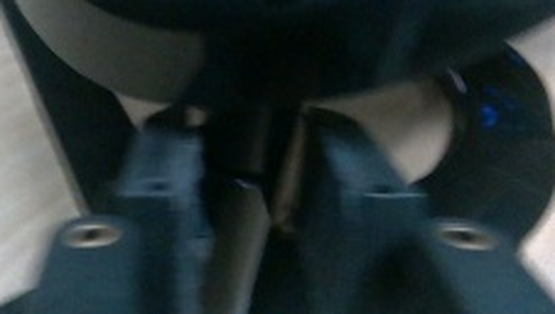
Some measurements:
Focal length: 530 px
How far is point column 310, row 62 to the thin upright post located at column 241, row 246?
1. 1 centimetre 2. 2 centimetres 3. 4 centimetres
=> 3
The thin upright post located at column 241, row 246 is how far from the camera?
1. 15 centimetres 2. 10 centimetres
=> 2
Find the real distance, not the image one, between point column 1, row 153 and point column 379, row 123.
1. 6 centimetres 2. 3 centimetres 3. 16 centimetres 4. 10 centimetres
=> 3
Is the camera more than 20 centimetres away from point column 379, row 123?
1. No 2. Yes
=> 2
